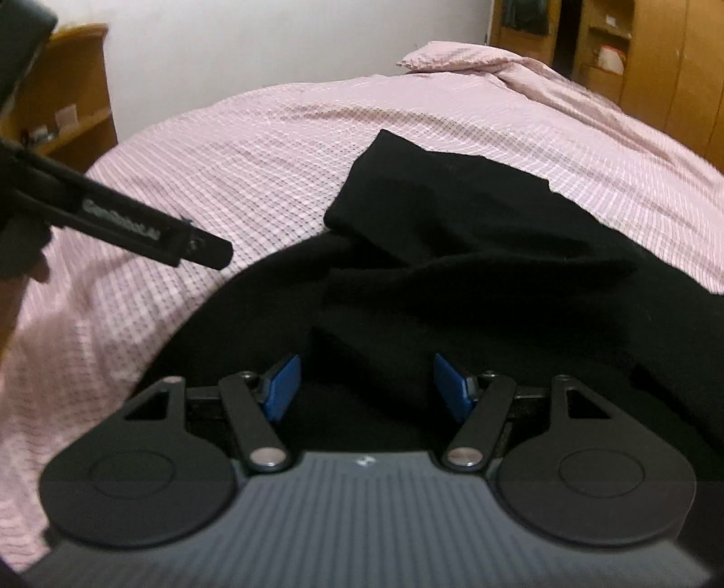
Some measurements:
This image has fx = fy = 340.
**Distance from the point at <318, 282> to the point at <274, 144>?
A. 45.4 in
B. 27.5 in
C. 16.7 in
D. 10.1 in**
D

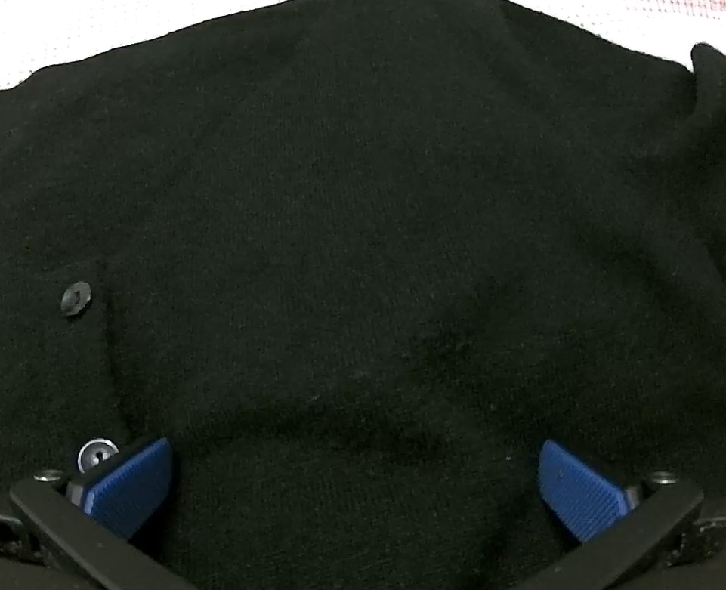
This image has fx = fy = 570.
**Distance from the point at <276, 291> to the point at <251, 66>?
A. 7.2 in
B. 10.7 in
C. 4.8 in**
C

